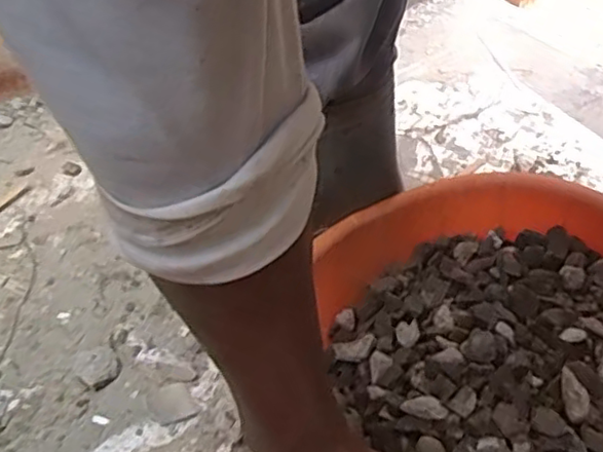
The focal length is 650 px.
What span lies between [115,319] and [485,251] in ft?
1.552

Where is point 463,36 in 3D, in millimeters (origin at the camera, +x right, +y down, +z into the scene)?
(315, -366, 1208)

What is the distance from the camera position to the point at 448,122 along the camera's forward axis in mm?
1031

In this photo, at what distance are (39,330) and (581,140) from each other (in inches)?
30.69

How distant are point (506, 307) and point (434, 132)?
541mm

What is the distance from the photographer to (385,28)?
0.483m

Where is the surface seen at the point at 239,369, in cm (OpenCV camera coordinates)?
(-2.6, 6.3, 30.5)

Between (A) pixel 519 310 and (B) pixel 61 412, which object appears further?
(B) pixel 61 412

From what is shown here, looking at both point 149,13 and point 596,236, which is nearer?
point 149,13

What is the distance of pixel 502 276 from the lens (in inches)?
21.89

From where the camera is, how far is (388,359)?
51.9 centimetres

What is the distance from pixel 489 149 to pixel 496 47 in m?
0.311

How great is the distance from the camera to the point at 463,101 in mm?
1060

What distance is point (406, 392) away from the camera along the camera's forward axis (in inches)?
19.44

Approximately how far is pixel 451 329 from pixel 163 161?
0.361m

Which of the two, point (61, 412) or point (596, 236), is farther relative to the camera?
point (61, 412)

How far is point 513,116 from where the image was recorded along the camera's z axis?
39.71 inches

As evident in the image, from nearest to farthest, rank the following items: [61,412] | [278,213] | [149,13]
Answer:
1. [149,13]
2. [278,213]
3. [61,412]

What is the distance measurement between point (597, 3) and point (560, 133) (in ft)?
1.967

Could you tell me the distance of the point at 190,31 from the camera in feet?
0.609

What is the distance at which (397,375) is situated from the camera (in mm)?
507

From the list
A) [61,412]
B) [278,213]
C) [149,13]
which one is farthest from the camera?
[61,412]

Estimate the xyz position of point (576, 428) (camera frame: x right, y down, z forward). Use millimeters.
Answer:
(193, 141, 451)
